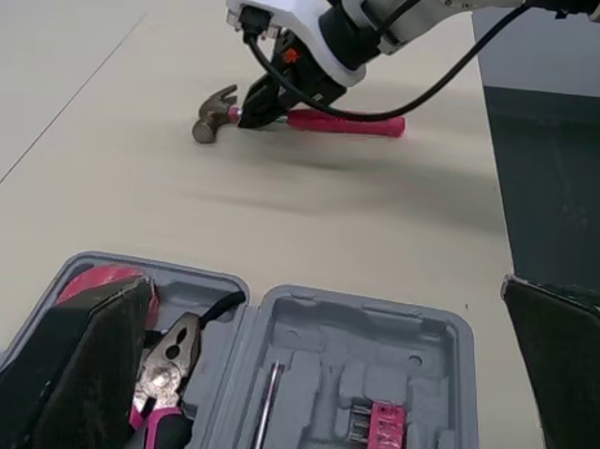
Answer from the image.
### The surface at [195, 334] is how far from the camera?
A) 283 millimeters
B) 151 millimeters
A

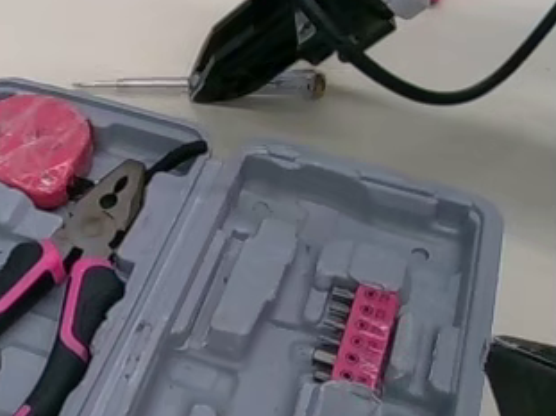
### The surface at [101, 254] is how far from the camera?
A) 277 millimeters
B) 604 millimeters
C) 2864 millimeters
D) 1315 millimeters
A

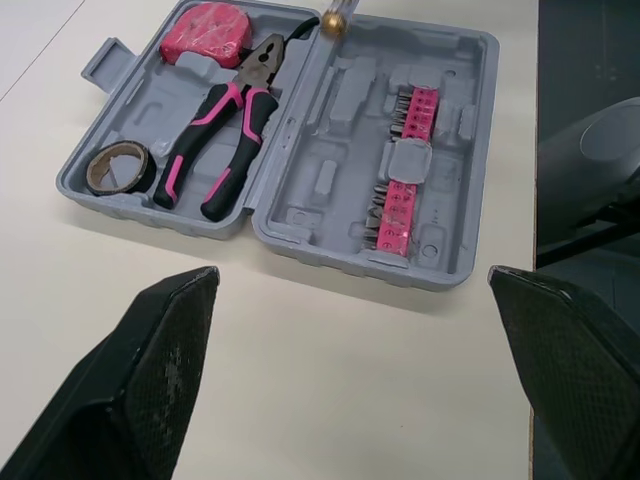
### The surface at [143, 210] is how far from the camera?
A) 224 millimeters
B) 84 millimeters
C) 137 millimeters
A

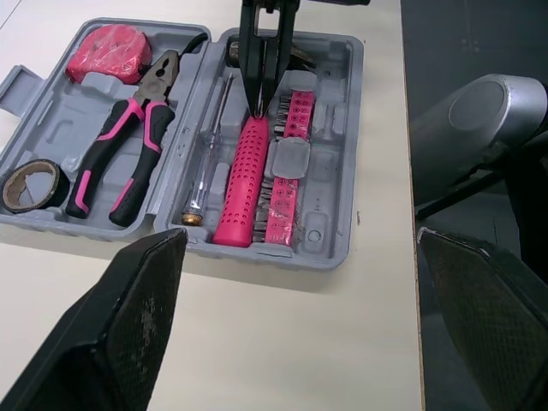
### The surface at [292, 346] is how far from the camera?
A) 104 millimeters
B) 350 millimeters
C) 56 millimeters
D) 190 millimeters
D

